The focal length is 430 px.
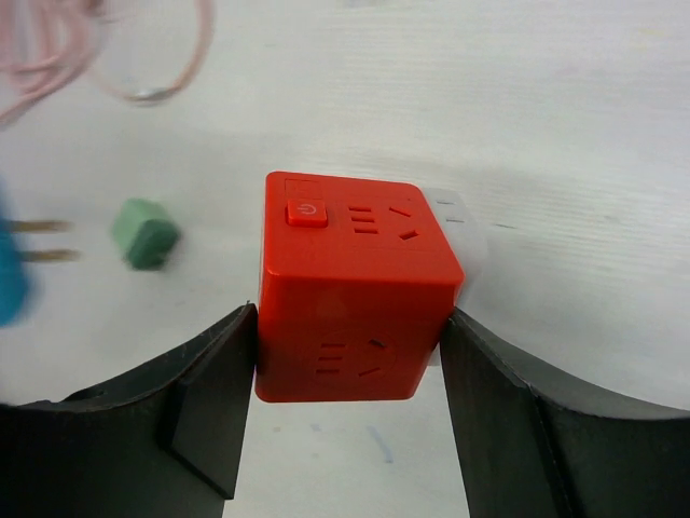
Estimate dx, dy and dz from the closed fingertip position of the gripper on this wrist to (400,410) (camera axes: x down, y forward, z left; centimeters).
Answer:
(6.8, 10.2, -2.9)

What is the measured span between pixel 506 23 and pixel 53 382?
498 mm

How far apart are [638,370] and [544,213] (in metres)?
0.087

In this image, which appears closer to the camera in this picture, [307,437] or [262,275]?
[262,275]

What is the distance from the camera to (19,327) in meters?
0.455

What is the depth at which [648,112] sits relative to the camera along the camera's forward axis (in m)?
0.201

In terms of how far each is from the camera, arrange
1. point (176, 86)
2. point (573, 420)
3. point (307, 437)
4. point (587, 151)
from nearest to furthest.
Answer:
point (573, 420) < point (587, 151) < point (307, 437) < point (176, 86)

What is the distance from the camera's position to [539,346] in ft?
0.715

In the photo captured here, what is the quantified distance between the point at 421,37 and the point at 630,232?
0.163m

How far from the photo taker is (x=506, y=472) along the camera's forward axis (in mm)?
84

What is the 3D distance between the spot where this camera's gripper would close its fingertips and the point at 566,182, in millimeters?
143

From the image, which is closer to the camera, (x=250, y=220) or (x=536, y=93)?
(x=536, y=93)

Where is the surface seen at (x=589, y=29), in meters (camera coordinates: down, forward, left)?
(-0.121, 0.214, -0.121)

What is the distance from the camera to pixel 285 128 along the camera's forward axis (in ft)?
0.986

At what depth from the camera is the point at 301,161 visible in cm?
29.3

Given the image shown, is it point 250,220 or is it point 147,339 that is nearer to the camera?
point 250,220

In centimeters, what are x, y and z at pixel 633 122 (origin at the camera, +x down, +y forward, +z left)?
(-7.0, 20.4, -13.6)

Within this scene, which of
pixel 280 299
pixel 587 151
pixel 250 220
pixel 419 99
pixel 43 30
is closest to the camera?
pixel 280 299

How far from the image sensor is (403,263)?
0.123 meters

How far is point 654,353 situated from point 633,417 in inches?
7.09

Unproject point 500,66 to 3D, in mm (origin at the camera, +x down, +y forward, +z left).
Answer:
(-111, 234, -82)

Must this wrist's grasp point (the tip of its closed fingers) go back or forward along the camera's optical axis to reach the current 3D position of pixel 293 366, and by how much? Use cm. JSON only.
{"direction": "back", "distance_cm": 1.8}

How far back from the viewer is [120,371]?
37.3cm

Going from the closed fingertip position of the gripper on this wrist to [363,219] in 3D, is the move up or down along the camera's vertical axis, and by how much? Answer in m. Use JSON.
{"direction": "up", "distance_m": 0.033}

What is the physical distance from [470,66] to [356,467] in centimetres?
24.9

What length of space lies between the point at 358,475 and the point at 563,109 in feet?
0.787

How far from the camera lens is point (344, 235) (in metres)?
0.128
